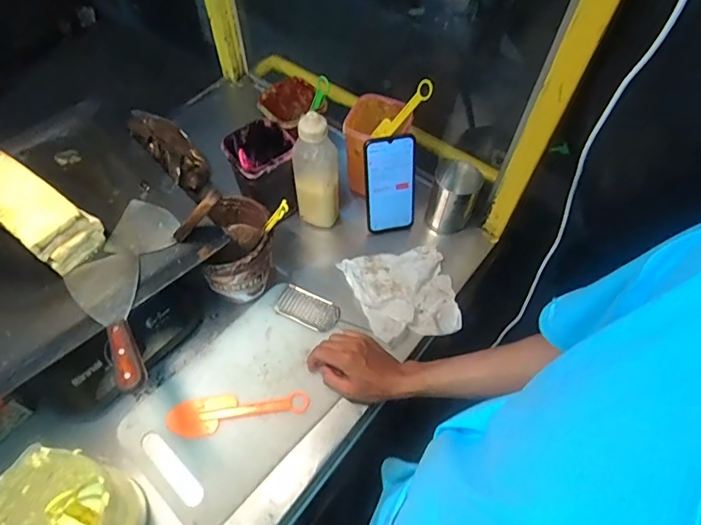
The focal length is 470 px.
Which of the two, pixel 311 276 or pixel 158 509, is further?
pixel 311 276

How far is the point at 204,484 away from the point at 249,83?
2.654 ft

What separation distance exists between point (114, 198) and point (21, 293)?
0.560ft

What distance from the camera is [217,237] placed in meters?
0.619

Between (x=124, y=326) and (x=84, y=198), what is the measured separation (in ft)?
0.766

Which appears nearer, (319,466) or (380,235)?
(319,466)

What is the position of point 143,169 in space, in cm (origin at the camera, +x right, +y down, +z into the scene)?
(-31.3, -14.2, 69.6)

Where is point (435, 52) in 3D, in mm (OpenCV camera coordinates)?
(295, -728, 1629)

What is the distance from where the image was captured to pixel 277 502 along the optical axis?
0.599 meters

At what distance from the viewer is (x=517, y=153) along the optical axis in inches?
27.17

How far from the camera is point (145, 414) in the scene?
0.639m

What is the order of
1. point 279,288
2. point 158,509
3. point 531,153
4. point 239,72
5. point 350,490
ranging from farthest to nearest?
point 350,490
point 239,72
point 279,288
point 531,153
point 158,509

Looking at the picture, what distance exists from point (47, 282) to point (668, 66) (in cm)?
71.2

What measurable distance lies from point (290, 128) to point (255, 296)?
271 mm

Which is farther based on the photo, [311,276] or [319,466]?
[311,276]

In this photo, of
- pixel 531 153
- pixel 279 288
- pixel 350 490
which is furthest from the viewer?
pixel 350 490

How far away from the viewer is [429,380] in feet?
1.993

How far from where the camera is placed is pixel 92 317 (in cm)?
55.8

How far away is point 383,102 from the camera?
0.771 metres

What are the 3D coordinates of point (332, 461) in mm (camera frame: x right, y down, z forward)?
(-24, 274, 643)

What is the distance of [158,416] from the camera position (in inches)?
25.02

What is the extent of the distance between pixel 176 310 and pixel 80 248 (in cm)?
16.2

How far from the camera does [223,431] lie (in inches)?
24.78
